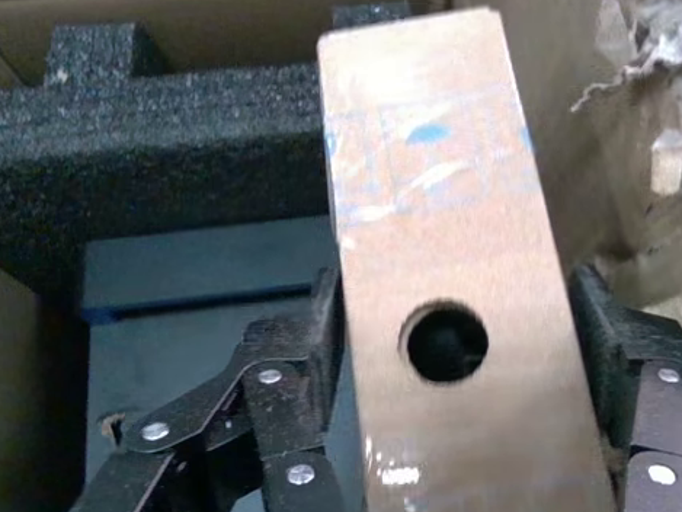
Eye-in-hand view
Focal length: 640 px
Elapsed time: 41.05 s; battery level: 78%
Along the viewing direction, how far away is the black foam seen at [106, 144] in millimeters? A rough figure will do. Don't use digits.
Answer: three hundred seventeen millimetres
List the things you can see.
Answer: A brown cardboard box with a hole, clear tape, dark foam, a flat dark grey item, a larger cardboard box and your gripper fingers.
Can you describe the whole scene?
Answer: Your black jointed gripper fingers are on either side of a long brown cardboard box that has a round hole and some clear tape with blue marks. Behind it is an open cardboard box containing thick dark foam and a flat dark grey item. On the right there is more brown cardboard and some crumpled, torn material.
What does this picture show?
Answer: Your gripper is holding a brown cardboard box with a round hole in it, above a larger box lined with dark foam.
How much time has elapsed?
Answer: The elapsed time is 41.05 s.
How far away does the small brown box seen at [447, 304] sit from the point where this was shot in millimeters? A rough figure will do. Don't use digits.
Answer: one hundred forty-one millimetres
